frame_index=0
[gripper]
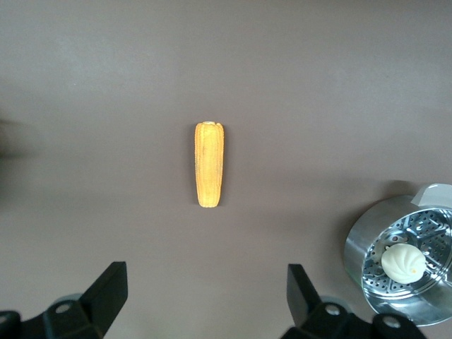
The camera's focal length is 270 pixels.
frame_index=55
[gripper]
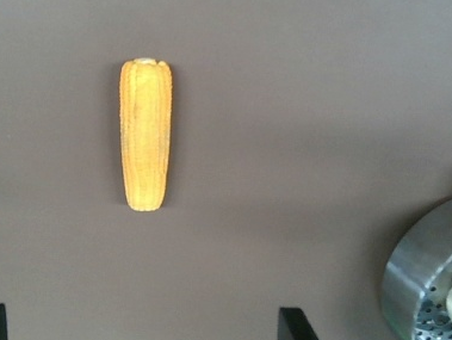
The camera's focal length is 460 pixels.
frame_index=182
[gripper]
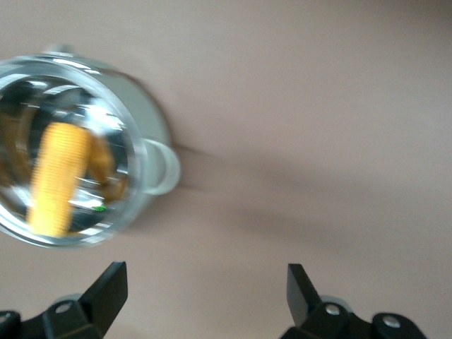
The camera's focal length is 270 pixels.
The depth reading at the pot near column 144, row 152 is 34.0 cm.
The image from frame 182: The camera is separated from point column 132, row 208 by 36.3 cm.
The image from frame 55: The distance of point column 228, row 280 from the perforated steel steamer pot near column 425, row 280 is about 20.6 cm.
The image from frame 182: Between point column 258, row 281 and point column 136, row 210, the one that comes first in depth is point column 136, row 210.
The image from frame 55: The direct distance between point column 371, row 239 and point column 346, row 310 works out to 9.6 cm.
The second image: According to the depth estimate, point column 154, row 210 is 51.1 cm from the camera.
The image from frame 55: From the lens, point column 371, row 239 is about 55.3 cm away.
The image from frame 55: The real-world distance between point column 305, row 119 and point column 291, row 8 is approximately 11.5 cm.
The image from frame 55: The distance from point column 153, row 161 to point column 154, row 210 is 8.1 cm.
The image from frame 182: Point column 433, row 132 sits 44.2 cm from the camera.
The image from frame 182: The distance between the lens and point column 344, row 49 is 41.5 cm.
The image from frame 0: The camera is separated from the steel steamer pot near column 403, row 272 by 52.1 cm.
